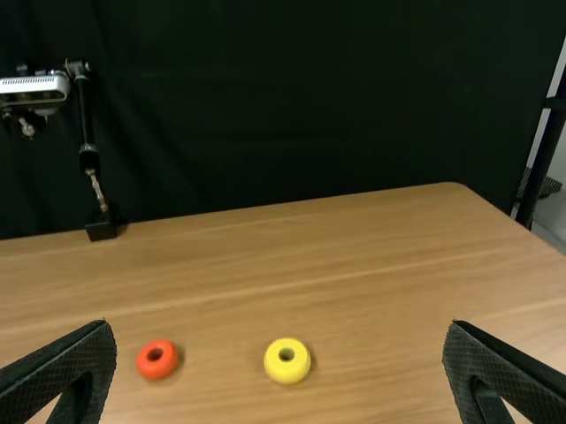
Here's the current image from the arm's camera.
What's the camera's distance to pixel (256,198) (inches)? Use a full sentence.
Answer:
Measured from the camera, pixel (256,198) is 30.7 in away.
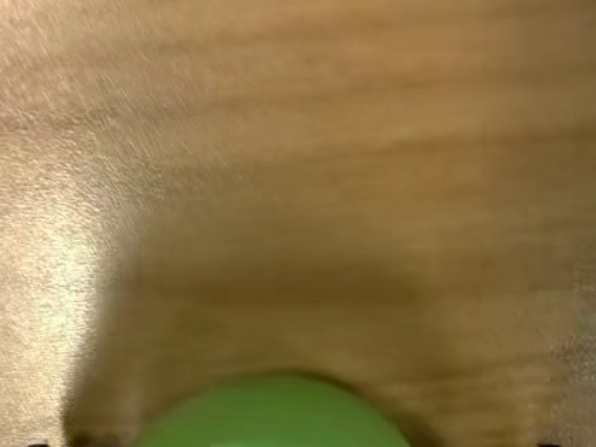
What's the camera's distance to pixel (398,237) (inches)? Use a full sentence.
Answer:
Measured from the camera, pixel (398,237) is 3.5 in away.
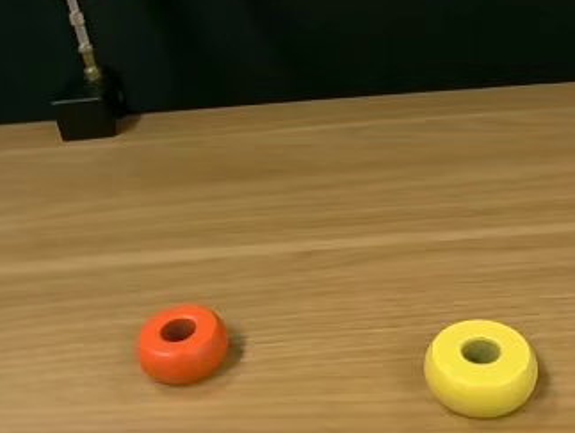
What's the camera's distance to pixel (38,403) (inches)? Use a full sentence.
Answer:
Measured from the camera, pixel (38,403) is 13.1 in away.
